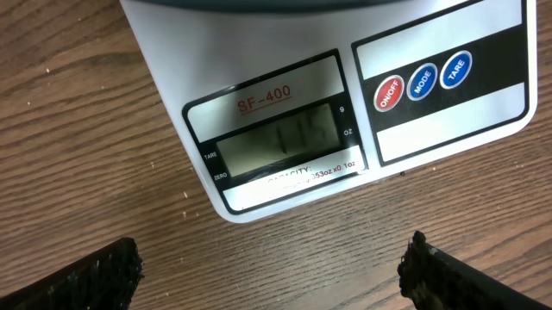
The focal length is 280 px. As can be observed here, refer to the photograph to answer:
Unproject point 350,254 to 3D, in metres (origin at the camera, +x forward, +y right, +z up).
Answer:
(0.154, 0.040, -0.055)

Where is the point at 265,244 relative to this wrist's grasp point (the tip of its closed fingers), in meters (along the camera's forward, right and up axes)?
(0.058, -0.006, -0.015)

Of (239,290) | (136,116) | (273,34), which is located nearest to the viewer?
(273,34)

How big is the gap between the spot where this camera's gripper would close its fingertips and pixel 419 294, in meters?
0.05

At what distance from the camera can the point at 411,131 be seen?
12.3 cm

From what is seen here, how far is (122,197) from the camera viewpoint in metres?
0.15

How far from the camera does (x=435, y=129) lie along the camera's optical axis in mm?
123

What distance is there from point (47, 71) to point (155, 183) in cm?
7.3

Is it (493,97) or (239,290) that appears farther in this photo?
(239,290)

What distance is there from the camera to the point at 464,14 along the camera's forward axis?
0.354 ft

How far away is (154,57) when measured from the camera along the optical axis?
10.9 cm

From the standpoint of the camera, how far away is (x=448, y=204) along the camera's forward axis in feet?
0.49

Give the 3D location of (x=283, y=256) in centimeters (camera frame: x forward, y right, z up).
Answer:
(15.4, 0.3, -5.6)

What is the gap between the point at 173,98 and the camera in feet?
0.37

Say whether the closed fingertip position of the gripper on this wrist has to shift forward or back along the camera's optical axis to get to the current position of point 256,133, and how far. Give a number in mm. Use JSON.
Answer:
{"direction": "forward", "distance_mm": 25}

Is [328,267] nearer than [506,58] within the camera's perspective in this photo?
No

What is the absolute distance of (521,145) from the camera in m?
0.14

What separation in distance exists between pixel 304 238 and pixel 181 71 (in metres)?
0.10

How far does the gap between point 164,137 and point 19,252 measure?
0.11 meters

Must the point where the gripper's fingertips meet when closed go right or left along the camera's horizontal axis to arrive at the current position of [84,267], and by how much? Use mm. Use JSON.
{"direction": "left", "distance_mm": 48}

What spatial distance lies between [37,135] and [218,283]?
4.78 inches

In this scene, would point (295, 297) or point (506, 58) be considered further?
point (295, 297)

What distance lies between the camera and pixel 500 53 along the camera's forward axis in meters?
0.11

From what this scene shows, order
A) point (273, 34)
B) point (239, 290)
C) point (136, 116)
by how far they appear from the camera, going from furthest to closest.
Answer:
point (239, 290), point (136, 116), point (273, 34)

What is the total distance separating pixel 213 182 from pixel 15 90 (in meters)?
0.11

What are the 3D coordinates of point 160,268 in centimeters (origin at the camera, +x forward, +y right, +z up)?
(15.6, -6.5, -6.3)

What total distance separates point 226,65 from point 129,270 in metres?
0.08
